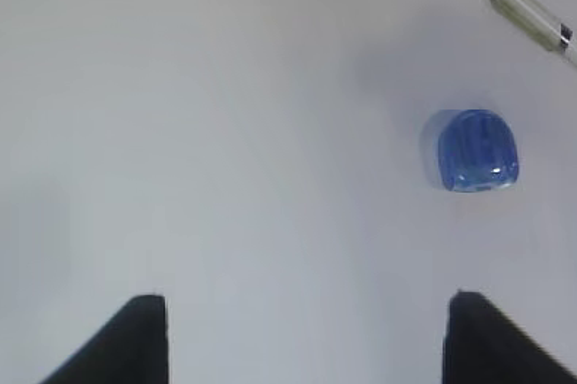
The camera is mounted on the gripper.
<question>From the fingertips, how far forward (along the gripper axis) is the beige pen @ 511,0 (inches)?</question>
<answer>11.1 in.</answer>
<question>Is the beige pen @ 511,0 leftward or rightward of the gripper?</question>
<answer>I'm going with right.</answer>
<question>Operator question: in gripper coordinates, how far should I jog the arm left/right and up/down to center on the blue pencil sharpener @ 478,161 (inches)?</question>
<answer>Move 3.4 in to the right and 2.2 in down.</answer>
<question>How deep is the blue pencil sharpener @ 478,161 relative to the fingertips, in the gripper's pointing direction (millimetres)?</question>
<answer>Approximately 229 mm.</answer>
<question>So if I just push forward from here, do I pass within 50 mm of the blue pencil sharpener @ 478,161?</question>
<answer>no</answer>
